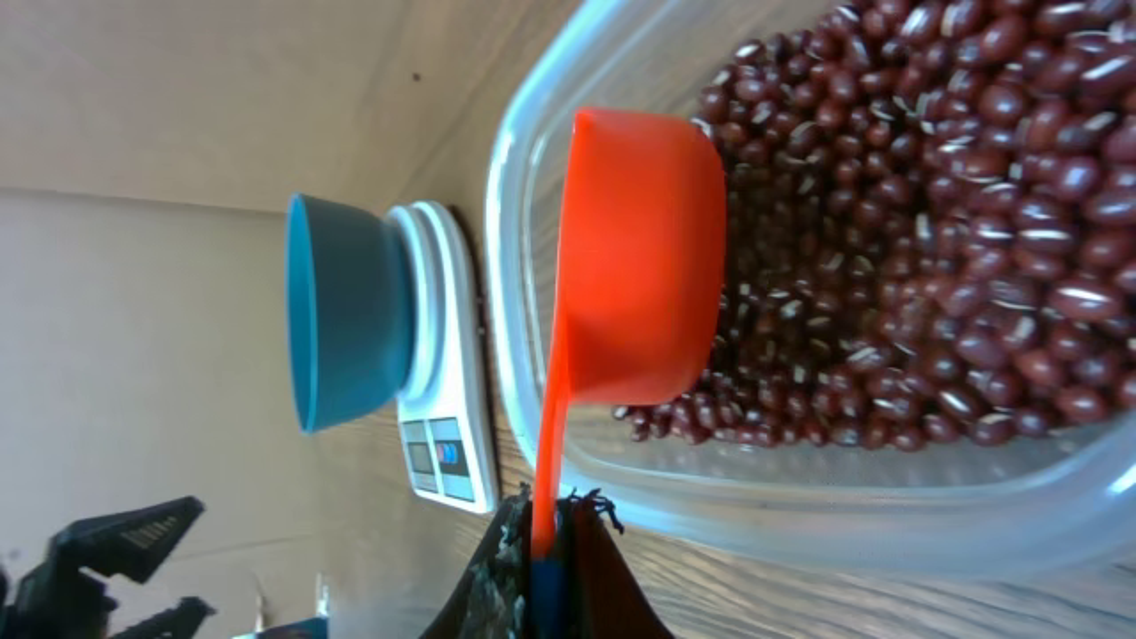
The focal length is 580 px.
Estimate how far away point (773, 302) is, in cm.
13.8
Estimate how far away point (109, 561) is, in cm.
39.9
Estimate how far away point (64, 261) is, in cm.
94.0
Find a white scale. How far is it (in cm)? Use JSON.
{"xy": [444, 410], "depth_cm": 38.5}
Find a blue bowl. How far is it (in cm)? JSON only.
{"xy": [348, 263], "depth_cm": 34.7}
